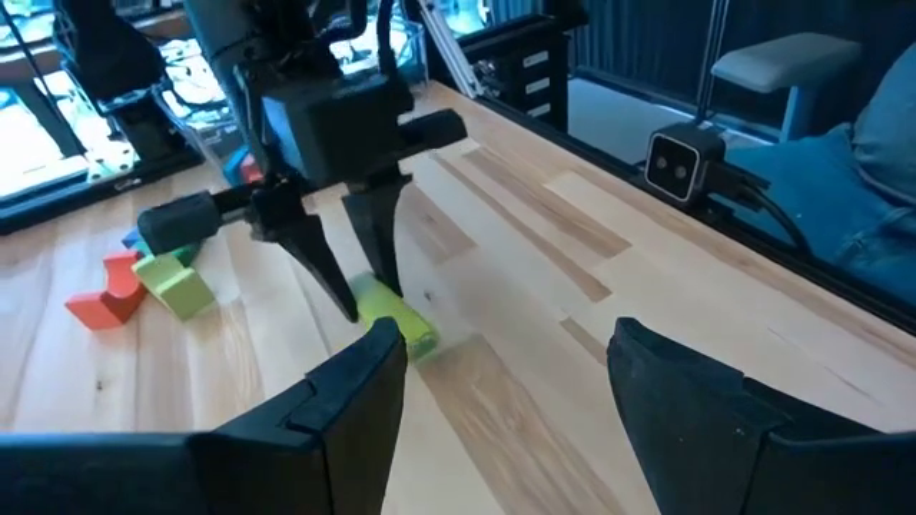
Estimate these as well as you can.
Q: How far should the end effector advance along its axis to be level with the block at (103, 309)?
a) 12.6 cm
b) 7.3 cm
c) 21.7 cm
d) 37.4 cm
A: c
Q: Should the jaws be shifted right to match up with the block at (103, 309)?
a) Yes
b) No
A: b
